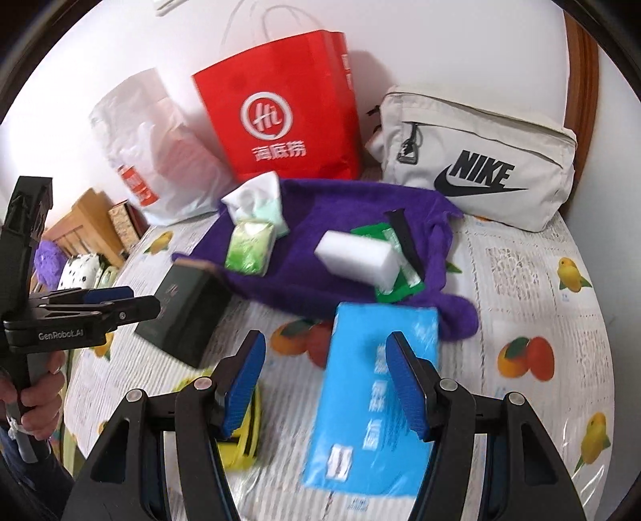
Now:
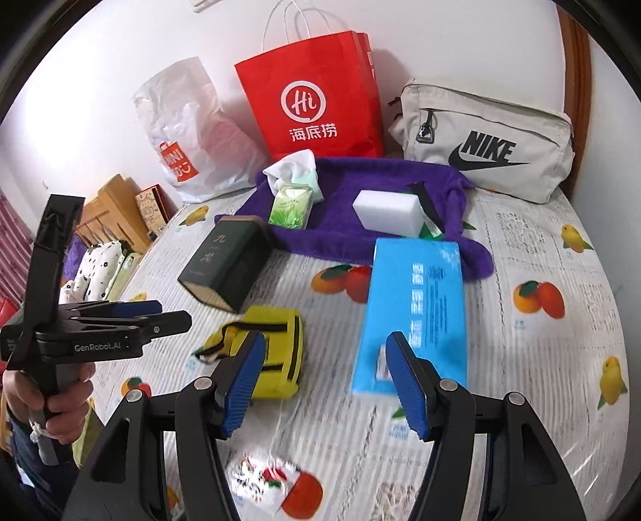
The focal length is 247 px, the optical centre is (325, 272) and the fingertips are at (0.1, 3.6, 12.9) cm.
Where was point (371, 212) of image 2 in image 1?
[338, 259]
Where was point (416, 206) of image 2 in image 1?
[389, 256]
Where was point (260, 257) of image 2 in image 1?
[217, 305]
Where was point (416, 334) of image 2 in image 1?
[373, 434]
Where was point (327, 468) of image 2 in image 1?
out of view
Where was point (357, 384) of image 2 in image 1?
[310, 475]
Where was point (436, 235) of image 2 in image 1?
[414, 284]
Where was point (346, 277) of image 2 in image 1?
[308, 335]
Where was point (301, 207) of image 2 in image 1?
[260, 247]
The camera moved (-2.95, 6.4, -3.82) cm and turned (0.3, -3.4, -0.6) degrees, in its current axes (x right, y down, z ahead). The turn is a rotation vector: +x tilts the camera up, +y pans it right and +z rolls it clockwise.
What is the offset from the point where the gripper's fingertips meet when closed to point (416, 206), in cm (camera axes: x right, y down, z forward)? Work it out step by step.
Match in image 1: (389, 256)
Lens distortion: too large to triangulate
Depth ≈ 26.7 cm
Right of the camera ≈ 10.5 cm
Down from the camera ≈ -7.6 cm
Offset = (right, down, depth) − fingertips = (10.5, -7.6, 26.7) − (0.1, 3.6, 12.9) = (10.4, -11.2, 13.8) cm
Would closing now pinch that exact spot? no
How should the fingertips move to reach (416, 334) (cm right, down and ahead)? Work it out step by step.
Match in image 1: (373, 434)
Lens distortion: too large to triangulate
Depth ≈ 17.5 cm
Right of the camera ≈ 6.9 cm
Down from the camera ≈ 4.7 cm
Offset = (right, down, depth) − fingertips = (6.9, 4.7, 17.5) − (0.1, 3.6, 12.9) = (6.8, 1.1, 4.6) cm
Would closing now pinch that exact spot? no
